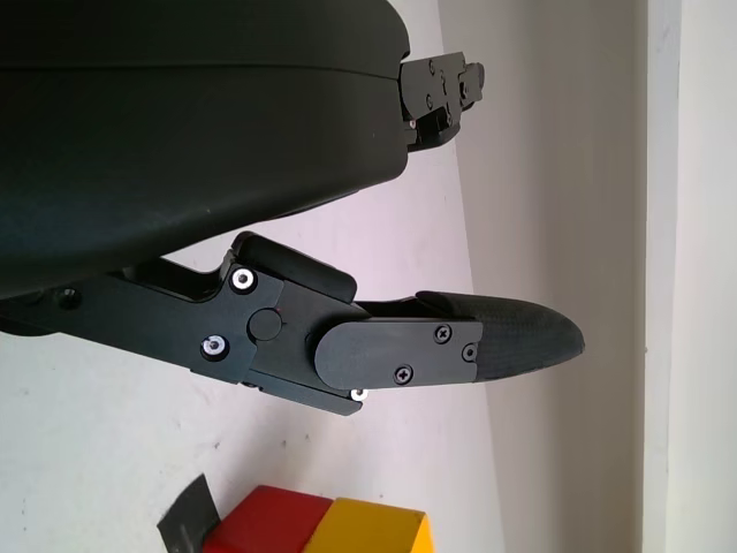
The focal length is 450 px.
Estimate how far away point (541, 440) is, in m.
0.583
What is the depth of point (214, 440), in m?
0.214
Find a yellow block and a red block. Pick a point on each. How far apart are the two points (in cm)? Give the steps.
Yellow block: pixel (354, 527), depth ≈ 20.0 cm
Red block: pixel (274, 521), depth ≈ 21.0 cm
Gap across the image ≈ 3.8 cm
Depth gap = 21.0 - 20.0 = 1.0 cm
Total distance = √(gap across the image² + depth gap²) = √(3.8² + 1.0²) = 3.9 cm
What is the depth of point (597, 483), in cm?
55.5
